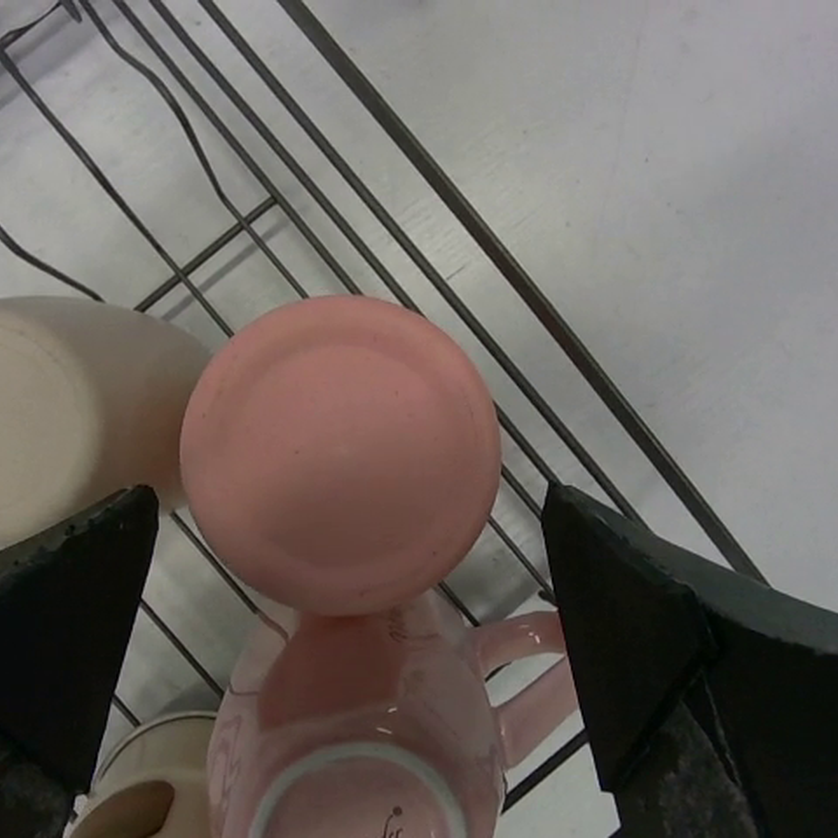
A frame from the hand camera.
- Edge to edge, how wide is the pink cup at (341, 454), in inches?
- Best guess: 2.3 in.
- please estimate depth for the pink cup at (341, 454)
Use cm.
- It's about 12.4 cm away.
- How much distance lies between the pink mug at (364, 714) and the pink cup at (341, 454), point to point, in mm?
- Straight line: 62 mm.
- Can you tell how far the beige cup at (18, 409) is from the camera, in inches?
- Its depth is about 5.8 in.
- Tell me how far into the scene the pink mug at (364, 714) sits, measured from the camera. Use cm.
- It's roughly 14.7 cm from the lens.
